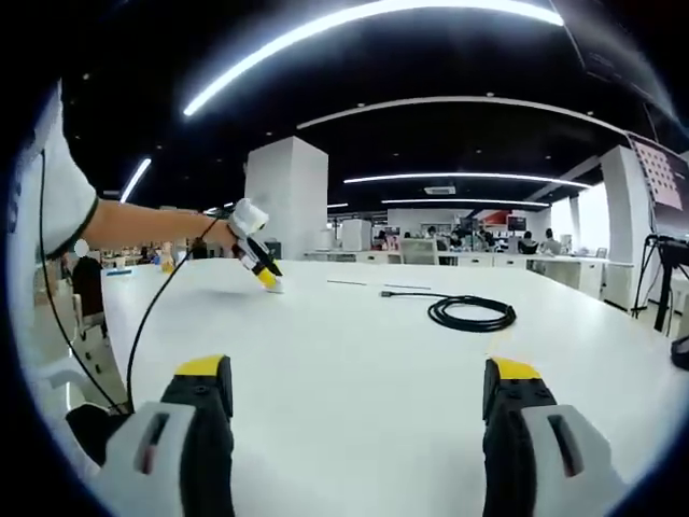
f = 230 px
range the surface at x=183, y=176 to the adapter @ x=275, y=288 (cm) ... 545
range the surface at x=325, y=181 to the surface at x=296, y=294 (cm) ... 380
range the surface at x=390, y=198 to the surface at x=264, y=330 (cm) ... 546
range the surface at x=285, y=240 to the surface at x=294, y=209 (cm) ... 48
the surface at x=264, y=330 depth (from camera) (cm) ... 28
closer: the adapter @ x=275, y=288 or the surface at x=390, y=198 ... adapter @ x=275, y=288
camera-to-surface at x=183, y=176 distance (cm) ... 382
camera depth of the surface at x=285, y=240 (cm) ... 321
